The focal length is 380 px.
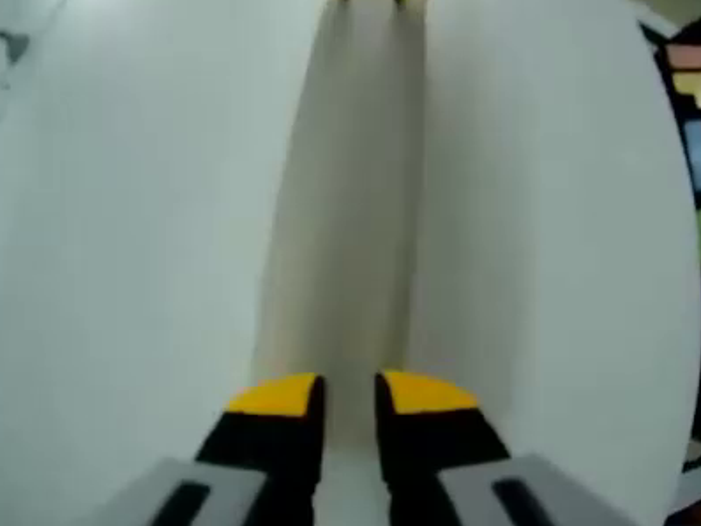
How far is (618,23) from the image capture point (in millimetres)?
176

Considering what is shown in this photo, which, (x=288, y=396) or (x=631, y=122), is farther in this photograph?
(x=631, y=122)

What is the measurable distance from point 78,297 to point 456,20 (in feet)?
0.913

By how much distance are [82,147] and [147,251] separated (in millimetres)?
101

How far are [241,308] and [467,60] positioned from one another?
175 mm

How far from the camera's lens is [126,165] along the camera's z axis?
0.181 m

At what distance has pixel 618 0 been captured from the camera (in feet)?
0.592

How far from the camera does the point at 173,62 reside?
0.634 ft

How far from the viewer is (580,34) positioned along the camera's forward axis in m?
0.176

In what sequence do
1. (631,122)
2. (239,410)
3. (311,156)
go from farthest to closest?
(631,122), (311,156), (239,410)

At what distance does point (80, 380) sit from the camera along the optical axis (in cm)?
16.0

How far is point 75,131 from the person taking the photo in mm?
192

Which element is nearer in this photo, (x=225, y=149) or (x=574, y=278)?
(x=574, y=278)

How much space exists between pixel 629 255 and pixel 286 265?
0.544 feet

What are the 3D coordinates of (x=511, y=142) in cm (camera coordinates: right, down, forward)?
(8.1, -5.8, 16.5)

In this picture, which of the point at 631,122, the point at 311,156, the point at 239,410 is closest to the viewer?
the point at 239,410

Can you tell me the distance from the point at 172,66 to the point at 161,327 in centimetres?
16.1

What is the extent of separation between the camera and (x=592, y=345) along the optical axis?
14.5 centimetres

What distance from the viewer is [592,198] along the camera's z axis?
0.157 meters

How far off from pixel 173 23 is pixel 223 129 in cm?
11.7

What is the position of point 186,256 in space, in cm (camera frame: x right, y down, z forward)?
(-8.0, -0.1, 16.8)

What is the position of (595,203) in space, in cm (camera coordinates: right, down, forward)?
(12.5, -2.6, 15.6)
